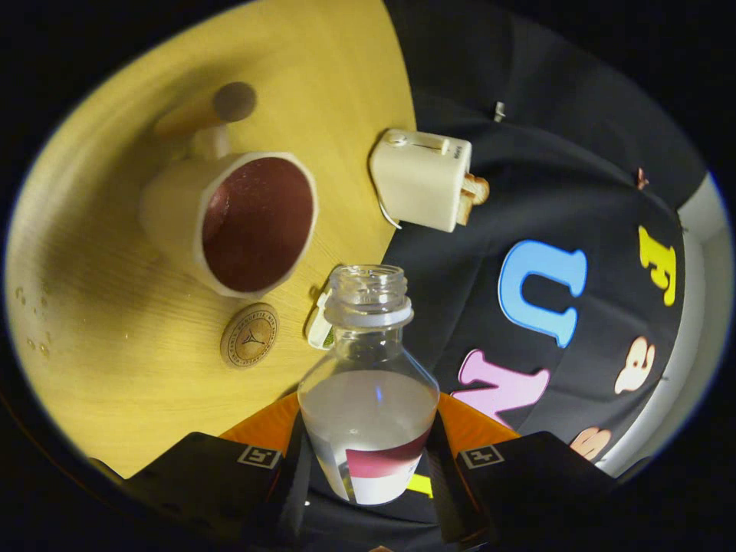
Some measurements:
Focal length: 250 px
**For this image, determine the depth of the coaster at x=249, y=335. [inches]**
about 10.3 inches

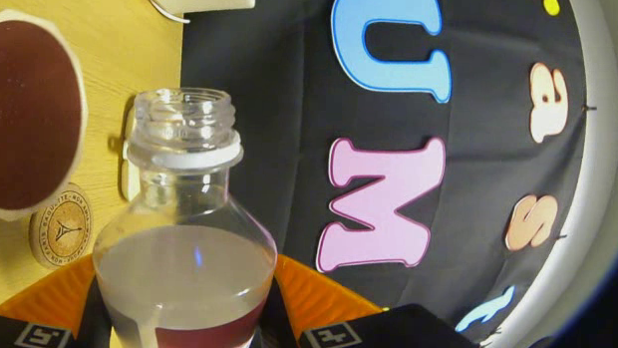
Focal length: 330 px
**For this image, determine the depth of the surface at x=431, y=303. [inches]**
about 34.5 inches

